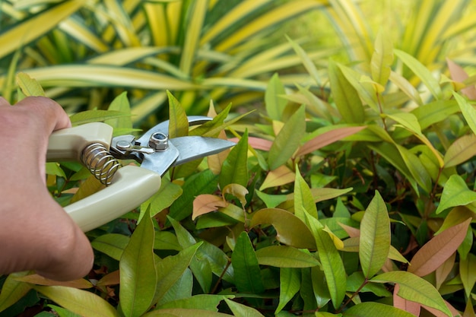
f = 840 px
Query: depth of the shear handle grip at 115,198
Answer in centimetres.
Result: 58.1
Query: what depth is the yellow-green leaf at 374,236 at
Answer in centimetres.
Result: 68.4
Query: Let me know the depth of the metal spring at 99,163. Answer in centimetres.
Result: 62.6
Query: Does the pruning shears appear closer to the camera than the metal blade at 183,152 in this picture?
Result: Yes.
Query: Depth to the sunlit leaf at 328,261, please. Answer in centimetres.
Result: 67.3
